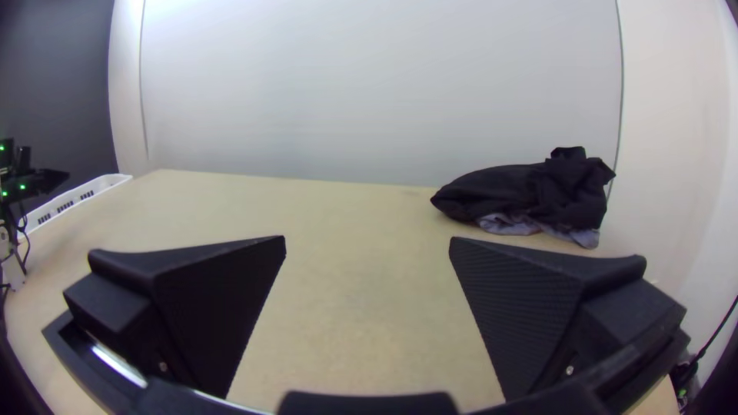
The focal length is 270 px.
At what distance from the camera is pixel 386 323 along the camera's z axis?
22.3cm

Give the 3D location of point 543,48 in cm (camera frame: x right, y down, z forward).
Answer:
(43.6, -32.3, 50.1)

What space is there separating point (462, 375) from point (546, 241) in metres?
0.263

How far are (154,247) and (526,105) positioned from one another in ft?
2.744

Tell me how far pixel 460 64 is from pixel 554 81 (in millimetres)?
257

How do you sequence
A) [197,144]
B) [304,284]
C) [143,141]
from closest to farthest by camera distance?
[304,284], [197,144], [143,141]

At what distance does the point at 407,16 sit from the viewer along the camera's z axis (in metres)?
0.565

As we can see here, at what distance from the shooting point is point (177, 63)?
0.767m

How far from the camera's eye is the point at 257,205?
0.484m

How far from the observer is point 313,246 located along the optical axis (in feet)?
1.165

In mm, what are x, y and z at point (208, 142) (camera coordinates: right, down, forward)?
(-580, -121, 821)

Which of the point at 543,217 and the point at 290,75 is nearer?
the point at 543,217

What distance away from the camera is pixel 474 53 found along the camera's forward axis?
21.87 inches

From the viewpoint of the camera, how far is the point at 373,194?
52.8cm

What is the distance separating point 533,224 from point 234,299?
41.1cm

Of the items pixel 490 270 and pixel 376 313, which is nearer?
pixel 490 270

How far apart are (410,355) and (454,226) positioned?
0.804 ft

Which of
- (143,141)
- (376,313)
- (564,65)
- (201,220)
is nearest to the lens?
(376,313)

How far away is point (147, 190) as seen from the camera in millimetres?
554

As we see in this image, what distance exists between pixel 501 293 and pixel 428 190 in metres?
0.479

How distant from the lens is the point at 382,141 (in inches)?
26.63

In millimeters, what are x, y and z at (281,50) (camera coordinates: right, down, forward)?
(-251, -359, 663)
